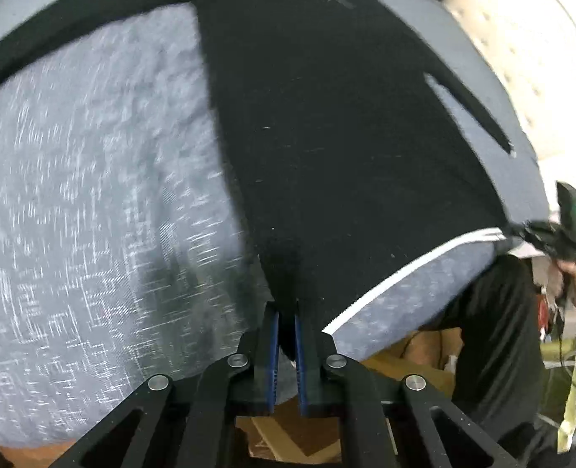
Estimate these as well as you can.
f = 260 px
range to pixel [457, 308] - 41.8cm.
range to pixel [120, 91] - 15.8cm.
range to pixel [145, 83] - 17.0cm.
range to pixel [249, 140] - 18.4cm.
